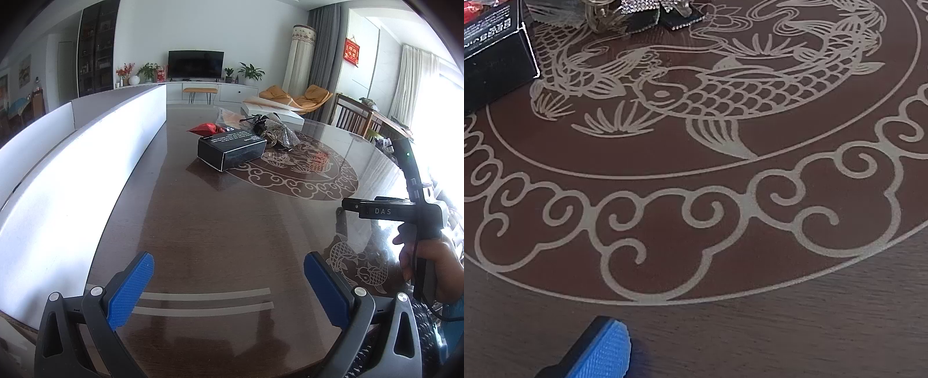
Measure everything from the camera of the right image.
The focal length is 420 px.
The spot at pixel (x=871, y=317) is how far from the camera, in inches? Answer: 4.2
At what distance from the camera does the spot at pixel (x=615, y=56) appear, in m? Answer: 0.216
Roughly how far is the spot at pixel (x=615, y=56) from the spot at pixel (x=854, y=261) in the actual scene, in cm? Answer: 16.2
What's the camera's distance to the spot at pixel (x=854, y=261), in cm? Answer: 11.8
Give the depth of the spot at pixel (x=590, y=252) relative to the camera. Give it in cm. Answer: 14.0
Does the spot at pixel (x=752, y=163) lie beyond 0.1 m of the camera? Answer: Yes.
